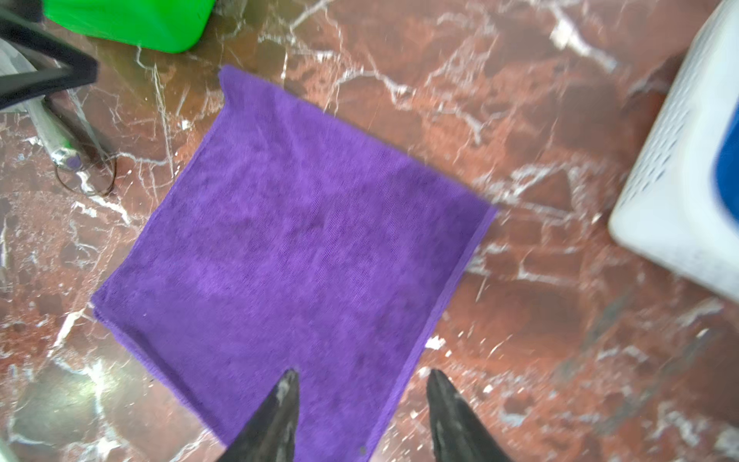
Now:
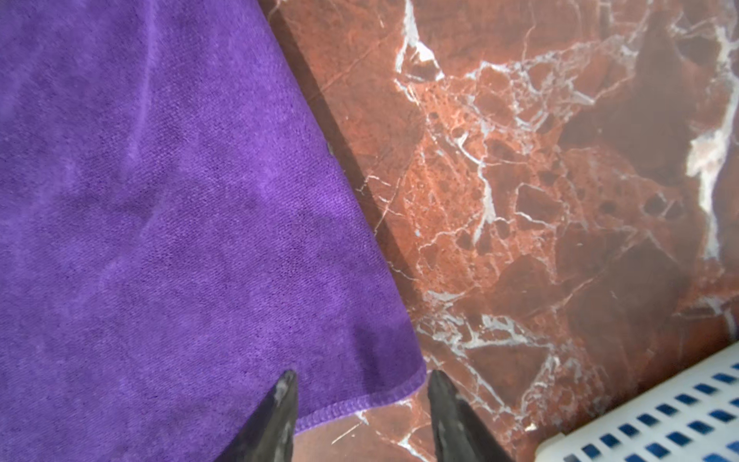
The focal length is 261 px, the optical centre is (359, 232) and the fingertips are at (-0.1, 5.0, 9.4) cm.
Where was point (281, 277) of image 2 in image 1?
[395, 212]
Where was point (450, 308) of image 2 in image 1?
[490, 180]
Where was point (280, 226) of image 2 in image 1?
[382, 189]
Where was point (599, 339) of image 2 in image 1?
[591, 142]
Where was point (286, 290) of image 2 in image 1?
[401, 217]
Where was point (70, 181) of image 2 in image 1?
[287, 226]
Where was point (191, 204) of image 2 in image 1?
[339, 205]
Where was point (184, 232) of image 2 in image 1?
[341, 220]
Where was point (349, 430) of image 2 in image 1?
[482, 285]
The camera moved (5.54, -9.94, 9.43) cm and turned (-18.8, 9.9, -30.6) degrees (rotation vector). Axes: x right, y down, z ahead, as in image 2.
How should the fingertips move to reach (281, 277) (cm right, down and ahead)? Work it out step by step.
In image 1: (395, 212)
Lens distortion: small
Corrected for the turn = (395, 212) rotated by (18.8, -9.9, 30.6) degrees = (381, 136)
Parallax in y = 136 − 277 = -141 px
Pixels from centre = 136 − 232 = -96 px
Depth = (focal length × move down − pixels from centre × move ahead) ÷ parallax = (261 × (-9.94) − (-96) × 9.43) ÷ (-141) = (-2594.34 − (-905.28)) ÷ (-141) = -1689.06 ÷ (-141) = 12.0 cm
Right of the camera ≈ -3.6 cm
Down from the camera ≈ 1.9 cm
Offset = (right, down, depth) − fingertips = (-3.6, 1.9, 12.0) − (-0.1, 5.0, 9.4) = (-3.5, -3.1, 2.6) cm
Would the fingertips close on that exact spot? no
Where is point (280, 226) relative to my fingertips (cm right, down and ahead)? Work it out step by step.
In image 1: (382, 189)
Lens distortion: small
Corrected for the turn = (382, 189) rotated by (18.8, -9.9, 30.6) degrees = (383, 106)
Parallax in y = 106 − 226 = -120 px
Pixels from centre = 106 − 232 = -126 px
Depth = (focal length × move down − pixels from centre × move ahead) ÷ parallax = (261 × (-9.94) − (-126) × 9.43) ÷ (-120) = (-2594.34 − (-1188.18)) ÷ (-120) = -1406.16 ÷ (-120) = 11.7 cm
Right of the camera = (x − centre x) × depth ÷ focal length = (280 − 359) × 11.7 ÷ 261 = -3.5 cm
Down from the camera = (y − centre y) × depth ÷ focal length = (226 − 232) × 11.7 ÷ 261 = -0.3 cm
Offset = (right, down, depth) − fingertips = (-3.5, -0.3, 11.7) − (-0.1, 5.0, 9.4) = (-3.4, -5.3, 2.3) cm
Would the fingertips close on that exact spot? no
